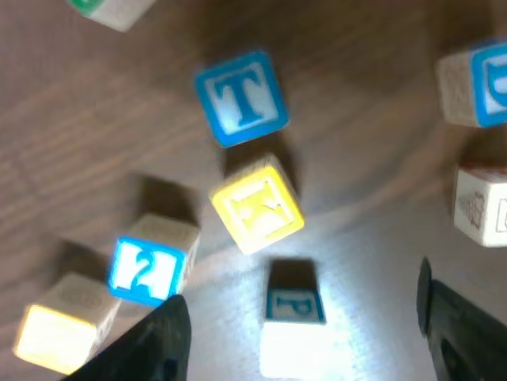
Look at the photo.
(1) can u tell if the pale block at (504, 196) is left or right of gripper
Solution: right
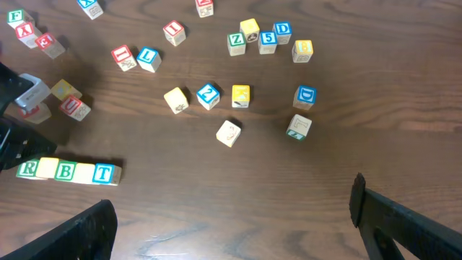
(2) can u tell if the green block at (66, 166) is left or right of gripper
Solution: left
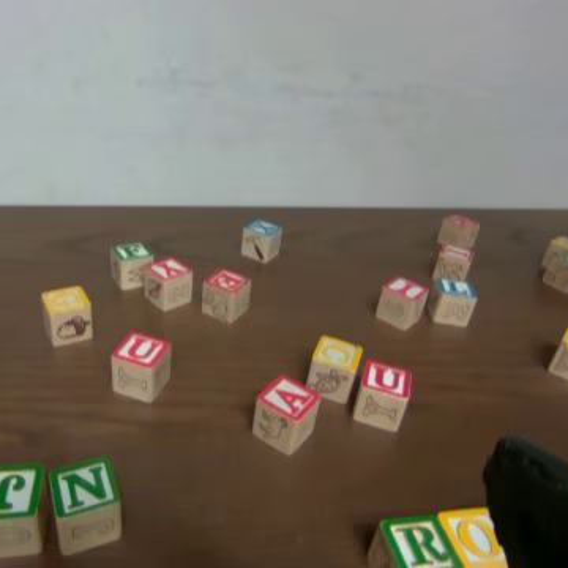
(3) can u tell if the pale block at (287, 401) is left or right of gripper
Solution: right
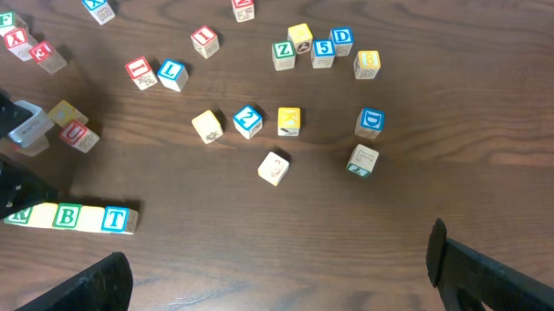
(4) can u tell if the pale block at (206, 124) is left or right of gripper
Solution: left
